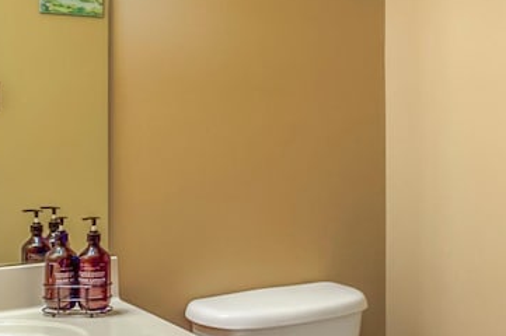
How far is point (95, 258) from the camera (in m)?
1.458
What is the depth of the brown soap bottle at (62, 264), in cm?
145.7
